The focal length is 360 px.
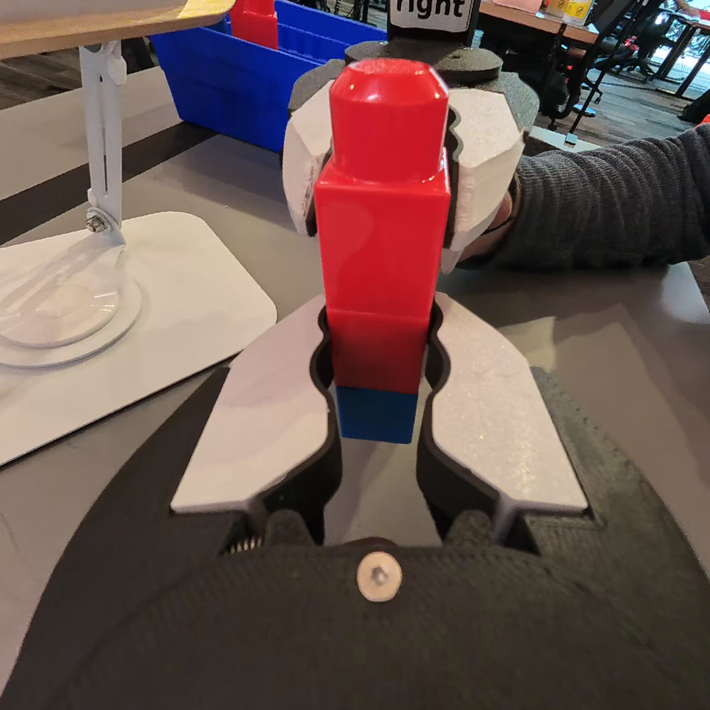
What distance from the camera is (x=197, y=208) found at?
0.329 m

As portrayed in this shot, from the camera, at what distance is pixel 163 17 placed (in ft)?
0.538

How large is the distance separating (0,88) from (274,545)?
9.644 ft

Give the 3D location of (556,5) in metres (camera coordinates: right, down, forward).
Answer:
(0.798, -1.380, 1.242)

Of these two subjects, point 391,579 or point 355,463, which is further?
point 355,463

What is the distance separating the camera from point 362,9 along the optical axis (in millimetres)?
3370

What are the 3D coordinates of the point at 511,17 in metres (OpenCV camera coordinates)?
(0.590, -1.262, 1.195)

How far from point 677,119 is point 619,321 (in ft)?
16.806

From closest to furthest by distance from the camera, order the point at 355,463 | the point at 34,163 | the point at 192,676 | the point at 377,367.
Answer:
1. the point at 192,676
2. the point at 377,367
3. the point at 355,463
4. the point at 34,163

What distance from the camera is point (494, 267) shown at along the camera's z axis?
33.0 cm

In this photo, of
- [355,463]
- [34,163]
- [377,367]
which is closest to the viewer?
[377,367]

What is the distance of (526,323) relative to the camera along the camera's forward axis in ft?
0.950

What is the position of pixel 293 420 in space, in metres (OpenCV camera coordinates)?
(-0.012, 0.014, 0.079)

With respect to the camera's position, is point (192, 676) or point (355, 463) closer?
point (192, 676)

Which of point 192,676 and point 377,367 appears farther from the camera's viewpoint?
point 377,367

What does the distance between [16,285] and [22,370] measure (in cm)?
7.3

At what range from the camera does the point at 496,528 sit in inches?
2.53

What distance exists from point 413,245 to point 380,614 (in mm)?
70

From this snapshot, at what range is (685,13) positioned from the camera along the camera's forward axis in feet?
12.037

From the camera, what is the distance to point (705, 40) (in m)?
3.860

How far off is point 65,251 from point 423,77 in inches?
11.62

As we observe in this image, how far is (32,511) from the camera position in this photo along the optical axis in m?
0.182
